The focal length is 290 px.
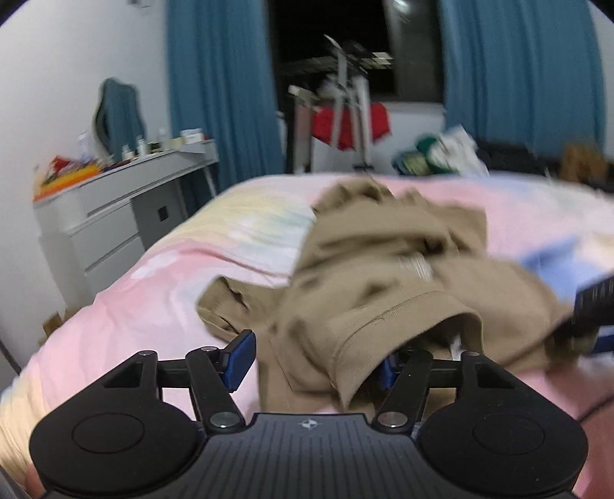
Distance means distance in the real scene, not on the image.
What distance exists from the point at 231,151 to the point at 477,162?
4.886ft

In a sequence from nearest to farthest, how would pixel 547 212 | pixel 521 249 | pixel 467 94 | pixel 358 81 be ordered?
1. pixel 521 249
2. pixel 547 212
3. pixel 358 81
4. pixel 467 94

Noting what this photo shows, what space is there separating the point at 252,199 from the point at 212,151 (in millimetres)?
1387

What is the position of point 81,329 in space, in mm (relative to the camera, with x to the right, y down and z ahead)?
(-254, 71, 234)

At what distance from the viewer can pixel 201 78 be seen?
1551 mm

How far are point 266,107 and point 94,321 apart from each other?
1.727 metres

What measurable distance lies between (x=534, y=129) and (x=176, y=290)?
198.0 cm

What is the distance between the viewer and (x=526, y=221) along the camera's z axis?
0.402 metres

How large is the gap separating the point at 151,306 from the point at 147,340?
0.187ft

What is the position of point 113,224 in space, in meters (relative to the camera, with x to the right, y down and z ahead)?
(-0.832, -0.171, 0.985)

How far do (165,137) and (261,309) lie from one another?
174.0 centimetres

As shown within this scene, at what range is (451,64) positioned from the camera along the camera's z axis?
118.5 cm

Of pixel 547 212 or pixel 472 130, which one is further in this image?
pixel 472 130

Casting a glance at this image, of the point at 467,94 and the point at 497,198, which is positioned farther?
the point at 467,94

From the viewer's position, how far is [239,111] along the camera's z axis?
5.379 feet

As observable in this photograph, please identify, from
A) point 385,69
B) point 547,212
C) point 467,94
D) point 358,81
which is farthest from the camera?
point 385,69

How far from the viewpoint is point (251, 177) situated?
1.825 meters

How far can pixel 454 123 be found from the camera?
54.34 inches

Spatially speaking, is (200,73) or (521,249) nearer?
(521,249)

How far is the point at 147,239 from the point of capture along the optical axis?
64.19 inches

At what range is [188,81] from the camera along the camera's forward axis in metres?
1.564

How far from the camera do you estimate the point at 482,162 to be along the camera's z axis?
1.070 meters

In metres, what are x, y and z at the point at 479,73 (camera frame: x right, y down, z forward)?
(0.976, -1.118, 1.172)
